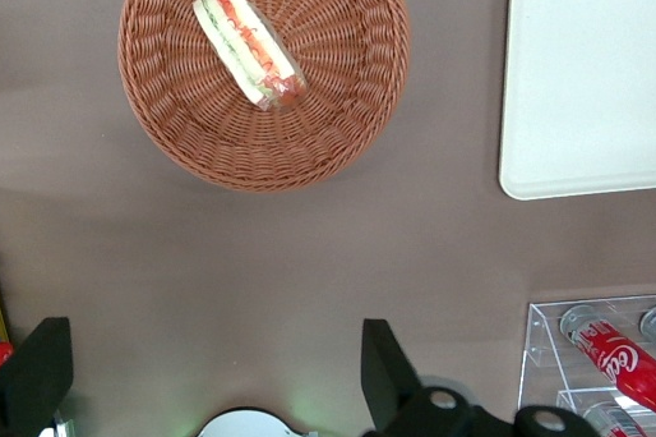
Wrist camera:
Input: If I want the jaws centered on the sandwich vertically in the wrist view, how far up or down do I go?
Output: Up: 11.8 cm.
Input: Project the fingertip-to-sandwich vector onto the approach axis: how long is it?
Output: Roughly 31.1 cm.
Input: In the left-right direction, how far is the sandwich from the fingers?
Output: Right: 0.5 cm.
